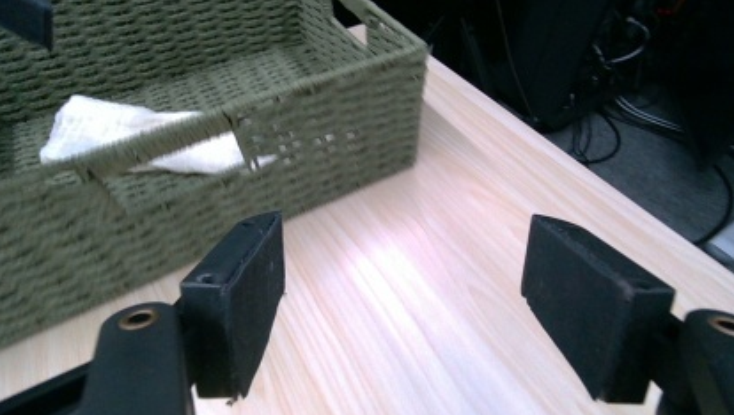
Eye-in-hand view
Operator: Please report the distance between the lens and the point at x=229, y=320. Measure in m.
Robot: 0.07 meters
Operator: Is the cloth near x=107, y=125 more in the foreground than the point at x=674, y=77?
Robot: Yes
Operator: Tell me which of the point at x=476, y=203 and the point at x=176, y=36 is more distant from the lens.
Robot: The point at x=176, y=36
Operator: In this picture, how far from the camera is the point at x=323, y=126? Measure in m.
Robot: 0.28 meters
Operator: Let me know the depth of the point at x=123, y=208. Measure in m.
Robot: 0.24 meters
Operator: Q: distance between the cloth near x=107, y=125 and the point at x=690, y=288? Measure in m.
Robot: 0.52 meters
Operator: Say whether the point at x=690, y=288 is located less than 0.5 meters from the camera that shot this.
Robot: Yes
